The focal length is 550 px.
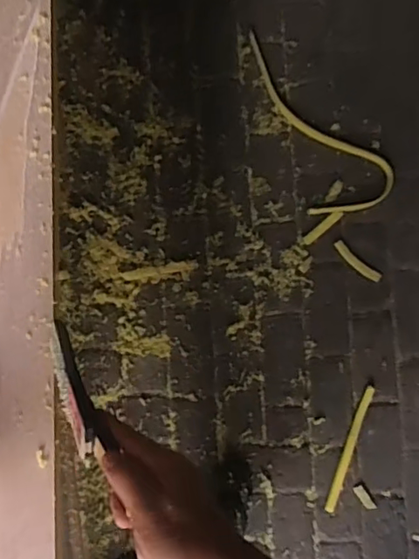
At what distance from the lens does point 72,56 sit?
4.219 ft

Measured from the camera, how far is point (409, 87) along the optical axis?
1369 mm

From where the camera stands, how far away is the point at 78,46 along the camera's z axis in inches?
51.03

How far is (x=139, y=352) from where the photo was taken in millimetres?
1232

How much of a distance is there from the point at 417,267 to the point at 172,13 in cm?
80.9

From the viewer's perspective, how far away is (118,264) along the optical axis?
124.9 cm

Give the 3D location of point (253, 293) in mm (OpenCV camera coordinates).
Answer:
(93, 40, 1295)

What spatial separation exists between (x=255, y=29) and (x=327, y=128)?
0.935ft

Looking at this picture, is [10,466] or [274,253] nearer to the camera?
[10,466]

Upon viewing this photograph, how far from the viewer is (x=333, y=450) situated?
4.206ft

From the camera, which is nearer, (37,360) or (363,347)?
(37,360)

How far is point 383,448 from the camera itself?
130.8cm

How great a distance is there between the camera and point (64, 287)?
1.205 meters

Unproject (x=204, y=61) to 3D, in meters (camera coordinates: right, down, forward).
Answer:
(-0.023, -0.494, 1.345)

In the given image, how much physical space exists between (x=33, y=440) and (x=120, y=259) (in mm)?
818

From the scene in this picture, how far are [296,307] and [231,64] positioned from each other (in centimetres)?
58.5

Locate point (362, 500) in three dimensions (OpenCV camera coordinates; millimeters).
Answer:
(340, 508, 1265)

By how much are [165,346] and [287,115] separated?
1.993 feet

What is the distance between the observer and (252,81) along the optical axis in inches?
53.56

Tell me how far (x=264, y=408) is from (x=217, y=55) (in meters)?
0.823
